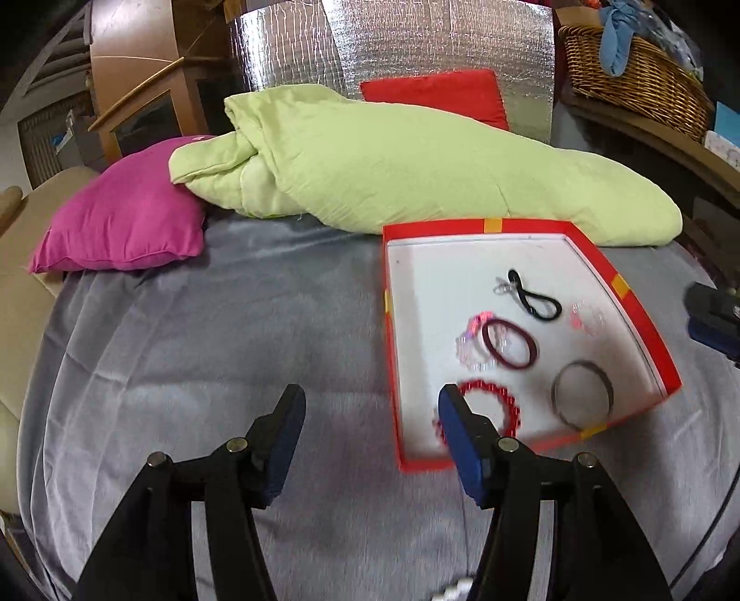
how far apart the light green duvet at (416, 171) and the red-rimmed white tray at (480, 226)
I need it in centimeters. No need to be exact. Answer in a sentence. As the crow flies, the light green duvet at (416, 171) to the red-rimmed white tray at (480, 226) is 10 centimeters.
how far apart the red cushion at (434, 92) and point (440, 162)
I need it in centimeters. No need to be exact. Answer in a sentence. As the crow flies, the red cushion at (434, 92) to point (440, 162) is 56 centimeters.
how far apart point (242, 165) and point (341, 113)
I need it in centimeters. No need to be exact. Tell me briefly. As the crow flies, point (242, 165) to point (341, 113) is 15 centimeters.
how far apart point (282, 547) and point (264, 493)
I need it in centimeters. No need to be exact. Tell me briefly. As the crow flies, point (282, 547) to point (264, 493) is 13 centimeters.
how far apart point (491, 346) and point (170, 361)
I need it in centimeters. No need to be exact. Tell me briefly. As the crow flies, point (491, 346) to point (170, 361) is 32 centimeters.
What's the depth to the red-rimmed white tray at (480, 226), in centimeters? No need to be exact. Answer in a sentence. Relative to the camera, the red-rimmed white tray at (480, 226) sits at a depth of 32 centimeters.
